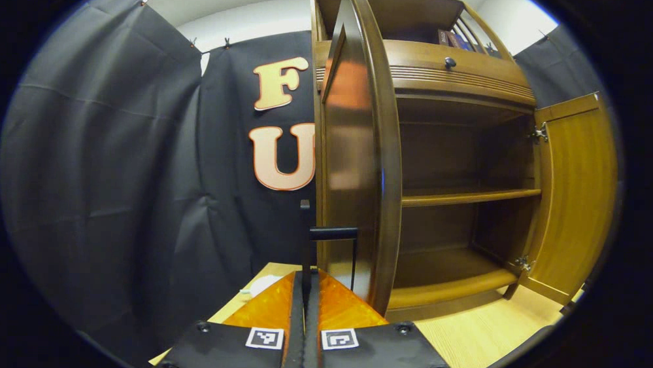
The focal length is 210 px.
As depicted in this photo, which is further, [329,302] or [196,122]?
[196,122]

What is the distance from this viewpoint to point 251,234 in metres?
0.981

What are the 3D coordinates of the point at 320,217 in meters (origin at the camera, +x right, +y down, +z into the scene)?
(-0.011, 0.073, 0.396)

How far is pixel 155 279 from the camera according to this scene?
538 mm

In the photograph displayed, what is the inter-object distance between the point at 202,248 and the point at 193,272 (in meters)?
0.142

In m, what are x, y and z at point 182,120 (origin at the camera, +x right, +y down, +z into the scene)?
(-0.663, -0.331, 0.762)

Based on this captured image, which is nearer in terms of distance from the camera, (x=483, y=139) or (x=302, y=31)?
(x=483, y=139)

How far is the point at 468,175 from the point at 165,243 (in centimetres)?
122.0

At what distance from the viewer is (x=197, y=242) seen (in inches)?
31.09

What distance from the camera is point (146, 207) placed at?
563 millimetres

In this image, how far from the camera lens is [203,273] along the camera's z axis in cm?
78.0

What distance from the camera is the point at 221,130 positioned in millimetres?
911

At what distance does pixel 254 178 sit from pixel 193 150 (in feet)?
1.100

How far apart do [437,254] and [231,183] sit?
97.3 centimetres

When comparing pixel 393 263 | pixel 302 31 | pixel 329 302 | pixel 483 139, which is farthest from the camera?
pixel 302 31

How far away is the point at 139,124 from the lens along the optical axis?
512 millimetres

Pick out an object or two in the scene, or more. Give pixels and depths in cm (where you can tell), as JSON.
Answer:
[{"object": "pale wooden table", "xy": [480, 337]}, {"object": "brown shoe cabinet", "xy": [453, 75], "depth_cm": 32.3}]

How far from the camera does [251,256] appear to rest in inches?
39.20
